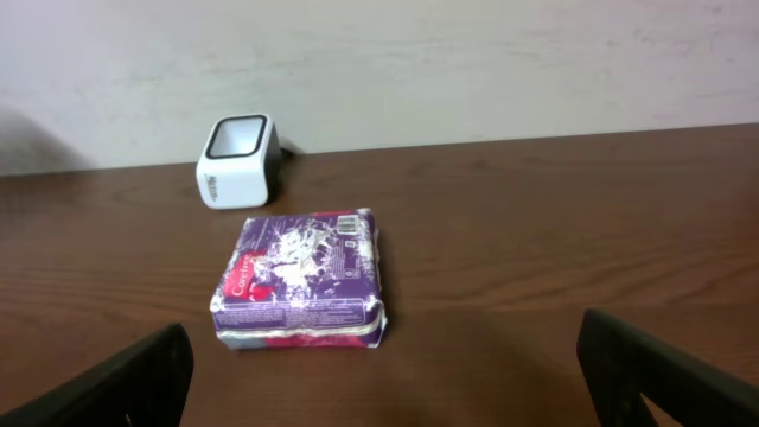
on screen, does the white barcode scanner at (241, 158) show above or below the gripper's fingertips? above
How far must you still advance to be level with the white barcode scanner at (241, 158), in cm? about 38.0 centimetres
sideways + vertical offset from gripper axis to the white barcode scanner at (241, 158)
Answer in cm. 16.7 centimetres to the left, 6.4 centimetres down
